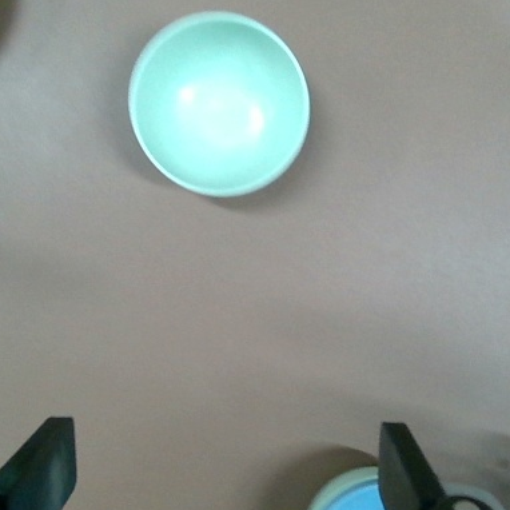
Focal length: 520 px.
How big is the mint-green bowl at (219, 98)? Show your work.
Actual span ≈ 13.7 cm
Edges: (218, 12), (218, 195)
Span in pixels = 195 − 12 = 183 px
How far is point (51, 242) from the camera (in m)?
0.441
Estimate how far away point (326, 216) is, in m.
0.458
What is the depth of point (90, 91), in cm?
43.4
